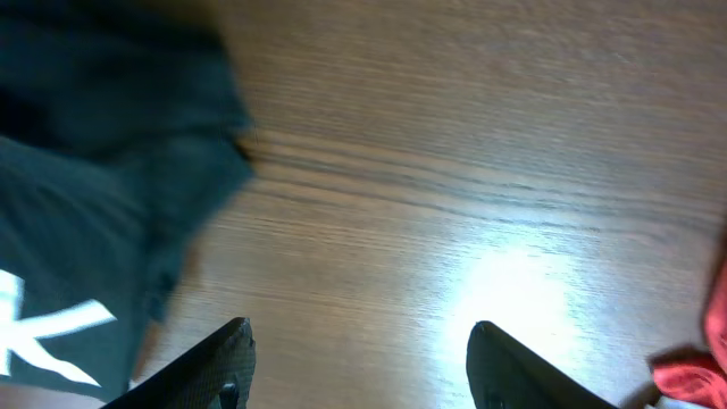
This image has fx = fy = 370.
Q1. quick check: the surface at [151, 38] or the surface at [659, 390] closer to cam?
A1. surface at [151, 38]

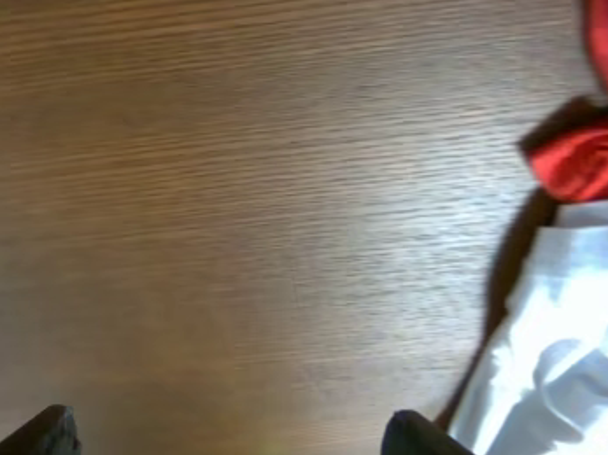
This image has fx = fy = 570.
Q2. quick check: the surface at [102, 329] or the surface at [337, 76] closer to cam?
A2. surface at [337, 76]

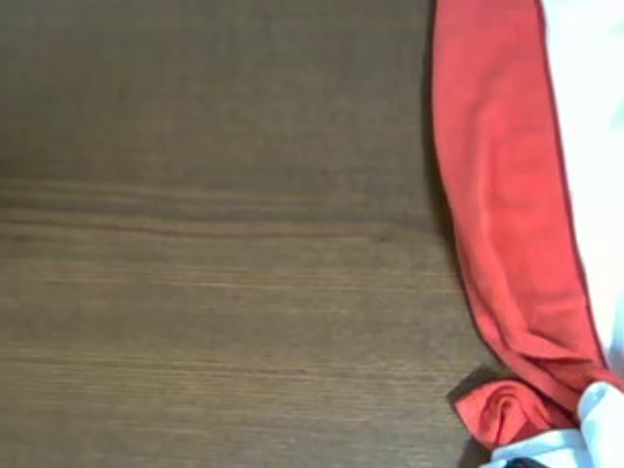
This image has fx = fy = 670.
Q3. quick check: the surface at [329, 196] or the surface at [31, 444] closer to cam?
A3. surface at [31, 444]

